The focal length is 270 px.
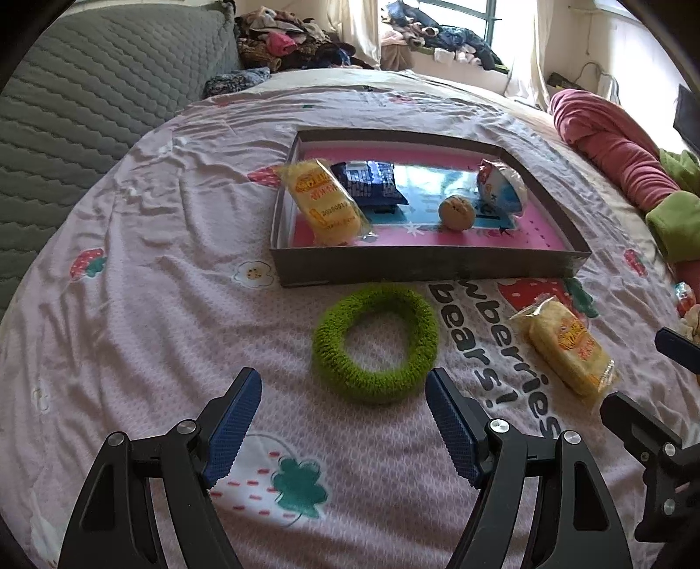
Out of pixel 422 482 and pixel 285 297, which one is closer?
pixel 422 482

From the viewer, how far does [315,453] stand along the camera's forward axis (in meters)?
0.122

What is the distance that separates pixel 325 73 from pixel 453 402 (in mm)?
1377

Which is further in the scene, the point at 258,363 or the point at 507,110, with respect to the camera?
the point at 507,110

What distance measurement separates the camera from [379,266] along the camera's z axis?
0.187 metres

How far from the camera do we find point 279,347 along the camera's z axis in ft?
0.527

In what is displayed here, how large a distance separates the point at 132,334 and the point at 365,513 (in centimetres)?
19.1

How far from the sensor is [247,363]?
0.499 feet

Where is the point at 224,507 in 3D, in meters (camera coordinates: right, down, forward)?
(-0.061, 0.104, 0.095)

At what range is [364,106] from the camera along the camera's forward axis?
44.1cm

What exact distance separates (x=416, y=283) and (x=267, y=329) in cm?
11.1

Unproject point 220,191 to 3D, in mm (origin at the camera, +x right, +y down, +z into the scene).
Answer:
(-143, -125, 267)

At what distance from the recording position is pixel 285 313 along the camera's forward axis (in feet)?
0.585

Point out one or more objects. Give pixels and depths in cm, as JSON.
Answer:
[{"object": "tray", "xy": [428, 264], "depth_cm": 18.8}, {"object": "bed sheet", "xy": [131, 332], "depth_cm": 15.4}]

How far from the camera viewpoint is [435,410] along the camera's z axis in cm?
10.2

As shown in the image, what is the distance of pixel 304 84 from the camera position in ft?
2.395

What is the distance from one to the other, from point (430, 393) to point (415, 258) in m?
0.102

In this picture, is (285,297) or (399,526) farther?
(285,297)
